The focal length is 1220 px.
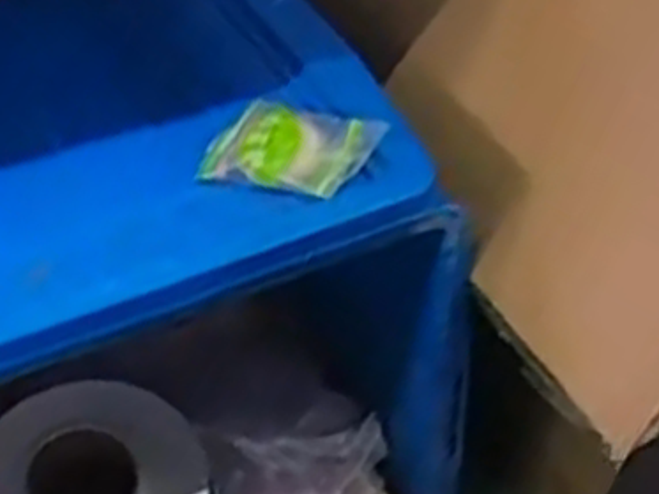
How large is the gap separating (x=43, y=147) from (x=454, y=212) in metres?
0.278

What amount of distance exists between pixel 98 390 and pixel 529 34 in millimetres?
412

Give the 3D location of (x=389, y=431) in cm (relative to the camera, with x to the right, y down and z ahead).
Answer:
(4.5, 13.9, 91.7)

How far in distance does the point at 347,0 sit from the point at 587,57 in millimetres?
316

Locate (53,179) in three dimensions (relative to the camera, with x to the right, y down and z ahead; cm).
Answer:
(-17.7, -4.4, 78.1)

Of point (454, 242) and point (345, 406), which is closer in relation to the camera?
point (454, 242)

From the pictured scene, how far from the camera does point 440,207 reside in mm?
734

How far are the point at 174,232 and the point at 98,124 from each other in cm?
14.0

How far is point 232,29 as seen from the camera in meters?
0.868

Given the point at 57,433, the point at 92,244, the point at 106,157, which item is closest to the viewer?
the point at 92,244

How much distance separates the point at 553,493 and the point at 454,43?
42.2 centimetres

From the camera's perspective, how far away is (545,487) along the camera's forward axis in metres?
1.025

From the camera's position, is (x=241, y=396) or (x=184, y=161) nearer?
(x=184, y=161)

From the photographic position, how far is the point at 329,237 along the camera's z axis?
0.701 metres

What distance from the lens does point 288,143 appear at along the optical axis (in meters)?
0.735

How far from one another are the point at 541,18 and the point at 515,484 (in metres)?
0.504

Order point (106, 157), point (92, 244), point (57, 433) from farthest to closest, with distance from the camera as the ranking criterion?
point (57, 433)
point (106, 157)
point (92, 244)

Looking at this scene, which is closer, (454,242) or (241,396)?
(454,242)

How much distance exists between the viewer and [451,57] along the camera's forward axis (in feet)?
2.532

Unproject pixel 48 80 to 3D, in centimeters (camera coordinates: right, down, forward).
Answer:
(-19.3, -11.5, 83.5)

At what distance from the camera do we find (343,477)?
889mm

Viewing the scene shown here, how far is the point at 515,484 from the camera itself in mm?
1082

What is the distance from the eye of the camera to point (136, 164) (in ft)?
2.565
